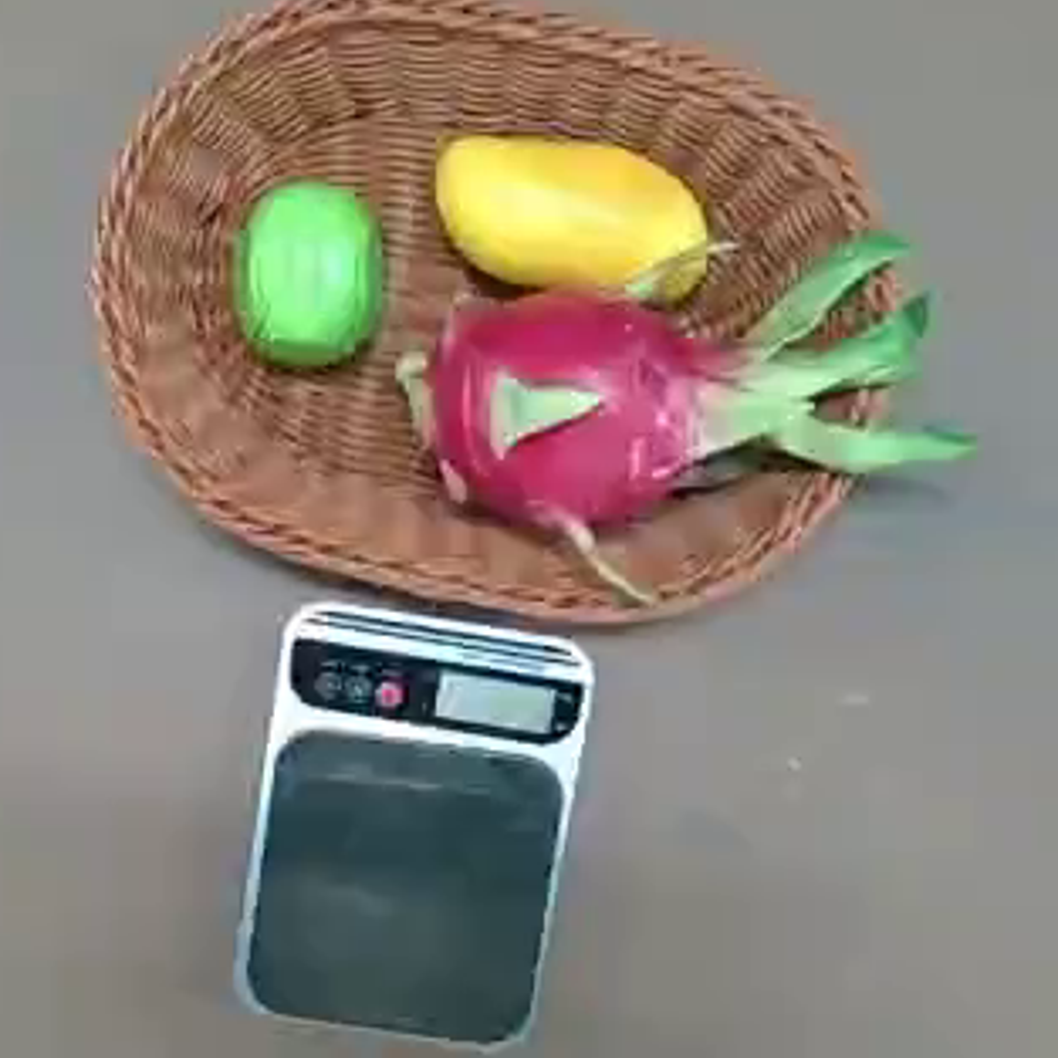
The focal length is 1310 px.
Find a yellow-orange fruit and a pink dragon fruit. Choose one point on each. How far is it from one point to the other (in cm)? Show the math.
Yellow-orange fruit: pixel (569, 214), depth ≈ 54.6 cm
Pink dragon fruit: pixel (569, 414), depth ≈ 49.6 cm
Offset across the image ≈ 9.5 cm
Depth offset = 54.6 − 49.6 = 5.0 cm
Distance = √(offset across the image² + depth offset²) = √(9.5² + 5.0²) = 10.7 cm
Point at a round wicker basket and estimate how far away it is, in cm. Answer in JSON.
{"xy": [231, 454], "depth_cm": 60.0}
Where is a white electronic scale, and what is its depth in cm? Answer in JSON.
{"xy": [410, 826], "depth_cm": 62.2}
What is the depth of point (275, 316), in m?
0.545
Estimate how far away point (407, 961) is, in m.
0.632
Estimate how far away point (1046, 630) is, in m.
0.625
